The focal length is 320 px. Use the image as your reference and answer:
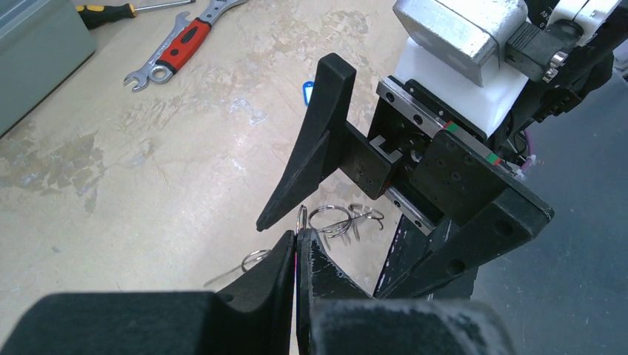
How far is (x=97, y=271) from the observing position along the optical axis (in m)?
0.373

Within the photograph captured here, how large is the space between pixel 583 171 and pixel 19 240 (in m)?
0.776

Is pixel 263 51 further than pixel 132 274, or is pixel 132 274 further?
pixel 263 51

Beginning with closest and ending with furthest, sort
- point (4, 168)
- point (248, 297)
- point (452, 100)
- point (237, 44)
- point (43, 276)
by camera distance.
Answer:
point (248, 297), point (452, 100), point (43, 276), point (4, 168), point (237, 44)

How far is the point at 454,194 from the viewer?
0.553 feet

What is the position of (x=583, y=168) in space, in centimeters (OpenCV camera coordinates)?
(40.9, -1.6, 48.6)

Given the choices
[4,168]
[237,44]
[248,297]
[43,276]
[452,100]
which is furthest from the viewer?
[237,44]

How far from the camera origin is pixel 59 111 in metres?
0.448

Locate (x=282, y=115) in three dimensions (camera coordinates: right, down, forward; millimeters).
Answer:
(-53, -96, 480)

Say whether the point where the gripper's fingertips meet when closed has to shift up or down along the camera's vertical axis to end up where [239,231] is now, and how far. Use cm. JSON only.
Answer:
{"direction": "down", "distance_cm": 4.2}

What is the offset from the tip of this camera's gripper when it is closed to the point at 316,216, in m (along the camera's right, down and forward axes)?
(0.005, 0.025, 0.277)

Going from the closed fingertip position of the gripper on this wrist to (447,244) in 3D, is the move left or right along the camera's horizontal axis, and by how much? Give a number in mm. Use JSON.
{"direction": "right", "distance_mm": 72}

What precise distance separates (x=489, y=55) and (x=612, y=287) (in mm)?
485

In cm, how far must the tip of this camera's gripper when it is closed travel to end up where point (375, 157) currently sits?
8.4

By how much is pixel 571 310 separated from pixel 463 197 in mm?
377

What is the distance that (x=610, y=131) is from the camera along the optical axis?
519mm

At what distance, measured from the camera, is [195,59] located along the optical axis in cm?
50.4

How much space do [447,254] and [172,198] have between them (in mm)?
361

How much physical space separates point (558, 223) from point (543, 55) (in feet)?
1.424

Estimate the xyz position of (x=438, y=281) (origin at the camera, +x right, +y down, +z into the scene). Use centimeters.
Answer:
(6.2, 5.3, 16.4)

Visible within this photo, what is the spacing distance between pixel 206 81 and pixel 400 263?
0.388 meters

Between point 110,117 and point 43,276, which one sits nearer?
point 43,276

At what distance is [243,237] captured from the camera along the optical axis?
40.5 centimetres

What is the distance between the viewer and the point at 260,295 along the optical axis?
76mm

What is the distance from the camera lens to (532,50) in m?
0.112

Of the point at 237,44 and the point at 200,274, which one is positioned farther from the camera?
the point at 237,44

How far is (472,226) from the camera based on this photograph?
14.8 centimetres
